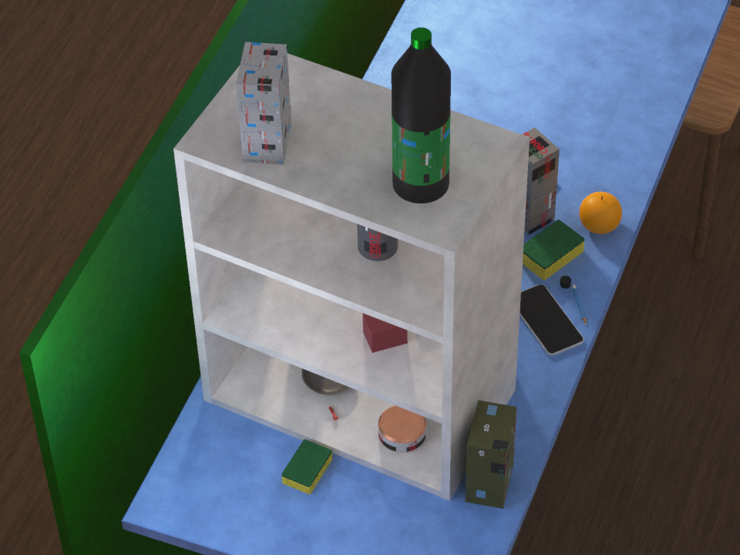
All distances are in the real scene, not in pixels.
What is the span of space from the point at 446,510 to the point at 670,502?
4.044 feet

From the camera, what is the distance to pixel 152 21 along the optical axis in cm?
591.4

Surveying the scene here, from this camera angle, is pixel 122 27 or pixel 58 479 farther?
pixel 122 27

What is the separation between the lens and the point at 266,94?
10.748 feet

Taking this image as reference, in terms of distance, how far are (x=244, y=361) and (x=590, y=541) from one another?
118.1 centimetres

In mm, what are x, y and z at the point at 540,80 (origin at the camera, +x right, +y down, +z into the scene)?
(349, -403, 4433)

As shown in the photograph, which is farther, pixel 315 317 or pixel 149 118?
pixel 149 118

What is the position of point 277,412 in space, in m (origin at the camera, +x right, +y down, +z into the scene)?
(-0.164, 0.241, 3.863)

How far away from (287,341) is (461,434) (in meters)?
0.336

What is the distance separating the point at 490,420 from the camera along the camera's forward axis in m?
3.657

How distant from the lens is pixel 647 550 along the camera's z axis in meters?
4.761

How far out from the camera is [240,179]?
3390mm

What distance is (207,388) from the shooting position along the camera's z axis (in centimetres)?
387.1

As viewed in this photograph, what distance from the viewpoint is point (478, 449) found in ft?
11.901

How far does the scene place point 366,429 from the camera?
12.582 ft

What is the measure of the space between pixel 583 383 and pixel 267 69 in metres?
1.983

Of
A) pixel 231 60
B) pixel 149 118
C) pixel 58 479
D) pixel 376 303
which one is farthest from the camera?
pixel 149 118
